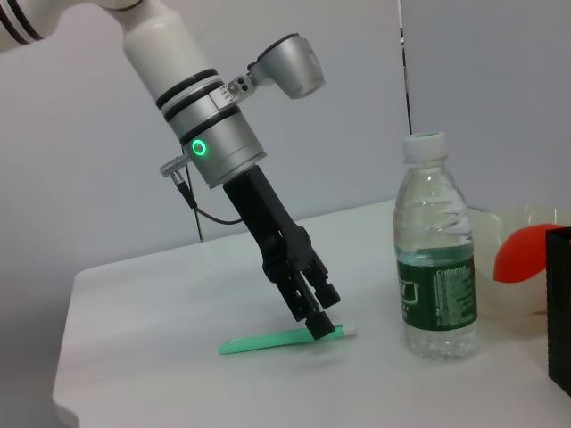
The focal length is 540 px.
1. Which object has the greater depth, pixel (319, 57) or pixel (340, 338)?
pixel (319, 57)
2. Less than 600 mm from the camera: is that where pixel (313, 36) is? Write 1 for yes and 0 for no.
0
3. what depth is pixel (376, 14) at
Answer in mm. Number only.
901
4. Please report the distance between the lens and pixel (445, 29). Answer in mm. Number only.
808
